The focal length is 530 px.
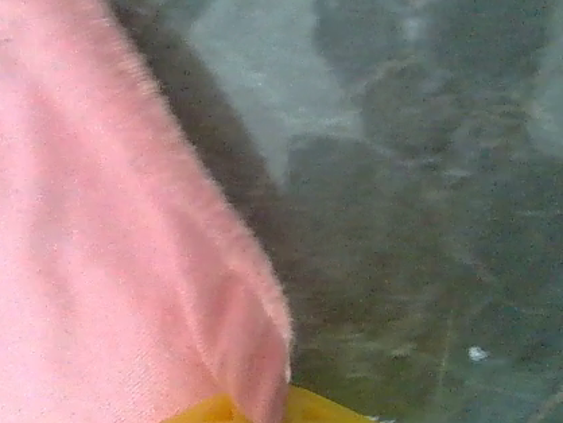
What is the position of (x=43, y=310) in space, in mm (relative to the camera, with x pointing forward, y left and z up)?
(100, 46, -19)

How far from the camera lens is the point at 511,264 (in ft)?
0.254

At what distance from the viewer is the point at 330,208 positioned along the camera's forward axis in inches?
3.20

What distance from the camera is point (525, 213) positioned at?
0.074 m

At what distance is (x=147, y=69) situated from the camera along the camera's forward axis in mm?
81

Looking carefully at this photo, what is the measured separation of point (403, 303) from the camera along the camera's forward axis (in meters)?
0.084

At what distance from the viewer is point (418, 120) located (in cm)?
7.4

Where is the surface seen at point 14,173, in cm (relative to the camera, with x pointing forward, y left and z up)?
(9.1, 4.7, 0.7)

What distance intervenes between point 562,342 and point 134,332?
0.072 meters

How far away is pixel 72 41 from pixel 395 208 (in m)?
0.054

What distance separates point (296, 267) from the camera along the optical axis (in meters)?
0.086

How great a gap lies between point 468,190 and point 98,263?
2.48 inches

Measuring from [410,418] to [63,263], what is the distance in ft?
0.221

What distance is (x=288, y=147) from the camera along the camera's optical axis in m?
0.080

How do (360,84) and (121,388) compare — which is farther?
(121,388)

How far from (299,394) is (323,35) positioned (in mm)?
56

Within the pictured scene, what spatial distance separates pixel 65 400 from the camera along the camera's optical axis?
0.351 ft

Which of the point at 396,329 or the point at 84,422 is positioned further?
the point at 84,422

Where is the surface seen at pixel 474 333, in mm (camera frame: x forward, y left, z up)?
(83, -30, -19)

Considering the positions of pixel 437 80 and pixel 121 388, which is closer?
pixel 437 80

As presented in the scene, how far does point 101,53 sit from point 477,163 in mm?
57
